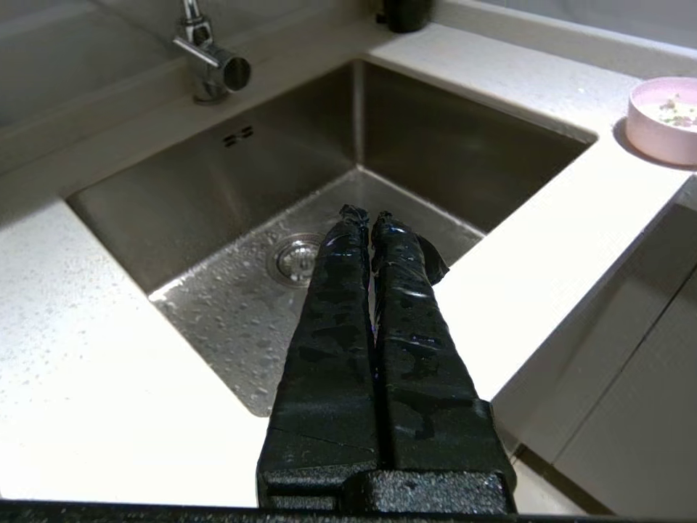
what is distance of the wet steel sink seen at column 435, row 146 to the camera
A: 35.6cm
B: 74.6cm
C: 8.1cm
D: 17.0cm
B: 74.6cm
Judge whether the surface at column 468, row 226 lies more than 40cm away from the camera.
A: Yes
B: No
A: Yes
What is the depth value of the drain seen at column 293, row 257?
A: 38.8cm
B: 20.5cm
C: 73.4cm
C: 73.4cm
